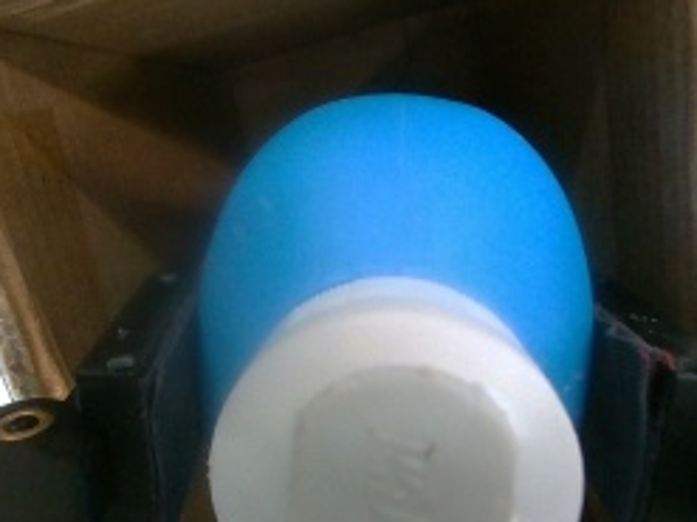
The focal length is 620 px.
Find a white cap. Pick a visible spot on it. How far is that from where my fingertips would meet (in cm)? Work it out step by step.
Where the fingertips would meet: at (368, 307), depth ≈ 11.4 cm
White cap: at (396, 458), depth ≈ 5.8 cm
Ahead = object depth - fingertip depth = 5.8 - 11.4 = -5.6 cm
Right of the fingertips ≈ -0.2 cm
Down from the fingertips ≈ 1.1 cm
Straight-line distance = √(ahead² + right² + down²) = √((-5.6)² + (-0.2)² + 1.1²) = 5.7 cm
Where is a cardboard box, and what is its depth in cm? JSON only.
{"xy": [119, 114], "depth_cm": 13.6}
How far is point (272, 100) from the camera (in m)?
0.234
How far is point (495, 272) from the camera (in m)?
0.074
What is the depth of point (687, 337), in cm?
7.1
